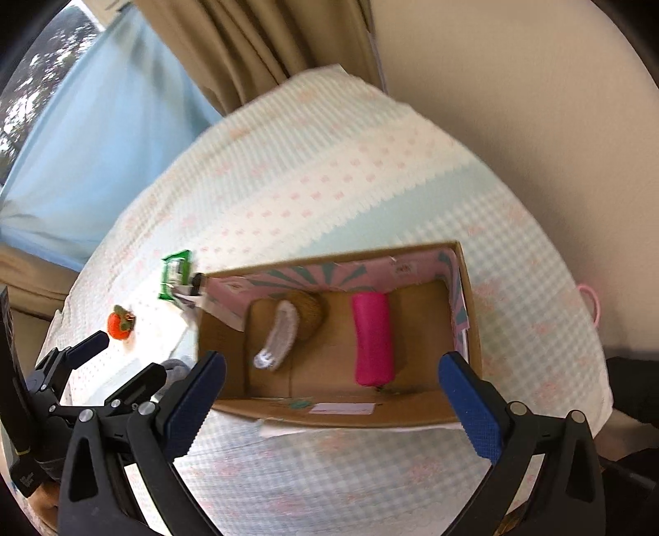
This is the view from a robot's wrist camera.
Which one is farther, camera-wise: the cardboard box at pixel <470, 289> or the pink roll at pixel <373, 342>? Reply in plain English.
I'd go with the pink roll.
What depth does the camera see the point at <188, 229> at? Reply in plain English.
The depth is 0.498 meters.
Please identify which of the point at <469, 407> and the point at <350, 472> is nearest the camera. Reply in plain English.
The closer one is the point at <469, 407>.
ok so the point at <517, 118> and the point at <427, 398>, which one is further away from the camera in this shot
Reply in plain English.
That's the point at <517, 118>.
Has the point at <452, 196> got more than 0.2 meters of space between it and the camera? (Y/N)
Y
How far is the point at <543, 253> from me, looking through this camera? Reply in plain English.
The depth is 0.276 meters.
